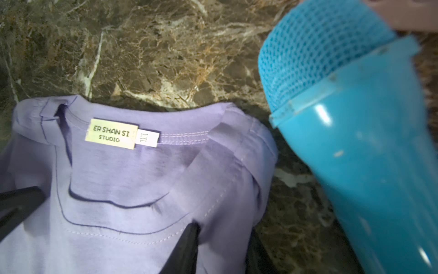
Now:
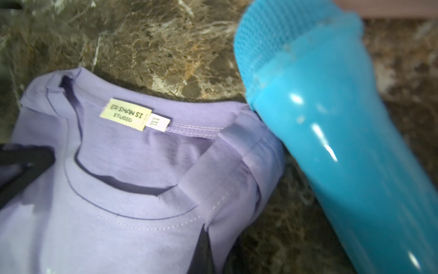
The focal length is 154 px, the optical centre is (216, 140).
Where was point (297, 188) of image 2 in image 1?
[315, 209]
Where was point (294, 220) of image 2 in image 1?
[311, 241]
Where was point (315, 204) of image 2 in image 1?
[335, 226]
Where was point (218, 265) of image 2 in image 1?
moved
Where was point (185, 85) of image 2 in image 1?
[197, 91]
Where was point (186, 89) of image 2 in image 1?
[197, 96]
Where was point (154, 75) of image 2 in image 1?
[163, 78]
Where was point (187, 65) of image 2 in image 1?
[199, 70]
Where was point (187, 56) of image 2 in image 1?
[199, 60]
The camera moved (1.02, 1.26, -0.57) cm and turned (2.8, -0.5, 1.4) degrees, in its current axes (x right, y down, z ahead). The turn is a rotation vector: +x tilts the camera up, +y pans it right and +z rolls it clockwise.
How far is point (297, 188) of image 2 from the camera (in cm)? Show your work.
Same point in image 1: (315, 209)
Lens distortion: small, but non-square pixels can throw off triangulation
Depth ≈ 8.9 cm
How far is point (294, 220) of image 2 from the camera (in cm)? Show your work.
Same point in image 1: (311, 241)
Lens distortion: small, but non-square pixels can throw off triangulation
Depth ≈ 8.8 cm
